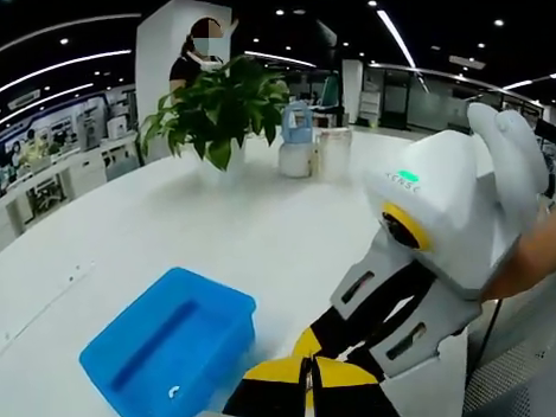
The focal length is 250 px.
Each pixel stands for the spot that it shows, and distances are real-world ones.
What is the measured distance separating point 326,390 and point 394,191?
7.9 centimetres

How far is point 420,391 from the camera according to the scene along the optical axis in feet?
0.520

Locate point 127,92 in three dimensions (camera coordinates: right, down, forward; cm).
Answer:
(-318.2, -243.8, 408.4)

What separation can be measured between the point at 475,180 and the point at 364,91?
6090 millimetres

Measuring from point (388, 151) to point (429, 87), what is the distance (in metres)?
5.208

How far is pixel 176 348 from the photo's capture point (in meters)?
0.226

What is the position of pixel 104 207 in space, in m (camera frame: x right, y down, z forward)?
(-0.521, -0.016, 0.616)

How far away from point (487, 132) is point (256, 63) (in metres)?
0.612

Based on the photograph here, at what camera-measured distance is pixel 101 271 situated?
0.355 metres

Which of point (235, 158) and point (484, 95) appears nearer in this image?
point (235, 158)

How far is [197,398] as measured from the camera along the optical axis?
6.23 inches

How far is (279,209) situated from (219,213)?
0.414 ft

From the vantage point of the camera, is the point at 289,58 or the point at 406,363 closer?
the point at 406,363

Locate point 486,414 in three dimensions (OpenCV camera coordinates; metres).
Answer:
(0.237, 0.239, 0.133)

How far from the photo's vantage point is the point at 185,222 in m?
0.495

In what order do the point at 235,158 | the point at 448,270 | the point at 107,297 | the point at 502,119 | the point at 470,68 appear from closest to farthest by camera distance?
the point at 502,119
the point at 448,270
the point at 107,297
the point at 235,158
the point at 470,68

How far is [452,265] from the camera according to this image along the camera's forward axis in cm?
8.1

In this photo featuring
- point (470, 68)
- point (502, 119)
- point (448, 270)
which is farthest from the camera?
point (470, 68)

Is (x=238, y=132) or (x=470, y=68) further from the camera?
(x=470, y=68)

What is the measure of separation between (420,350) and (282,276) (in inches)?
9.67

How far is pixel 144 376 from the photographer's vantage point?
7.49 inches

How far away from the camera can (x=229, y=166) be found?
0.649 m

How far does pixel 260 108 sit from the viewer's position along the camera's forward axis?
1.842ft
